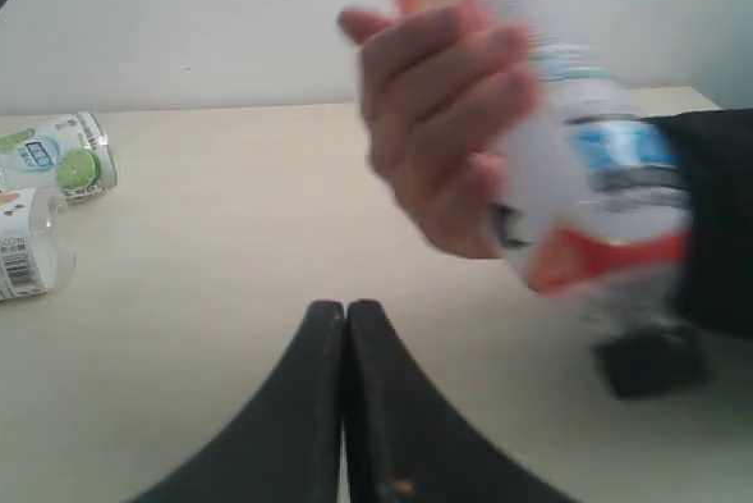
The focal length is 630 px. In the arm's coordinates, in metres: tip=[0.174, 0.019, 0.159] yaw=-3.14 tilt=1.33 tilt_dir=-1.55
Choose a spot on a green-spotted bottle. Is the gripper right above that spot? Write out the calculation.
Green-spotted bottle: at (54, 156)
Going straight down, the gripper lands: below the picture
Error right in the picture ≈ -0.216 m
Error up in the picture ≈ 0.309 m
Picture right, in the arm's axes = (cos(yaw), sin(yaw)) = (cos(-3.14), sin(-3.14)) = (-1.000, -0.002)
Picture up, in the arm's axes = (-sin(yaw), cos(yaw)) = (0.002, -1.000)
Move = error right × picture right + error up × picture up = -0.216 × (-1.000, -0.002) + 0.309 × (0.002, -1.000) = (0.217, -0.309) m
New position = tip + move = (0.174, 0.019) + (0.217, -0.309) = (0.391, -0.290) m
Length of the move = √(0.217² + (-0.309)²) = 0.378 m
Lined up (within 0.02 m)? 0.378 ≥ 0.02, so no
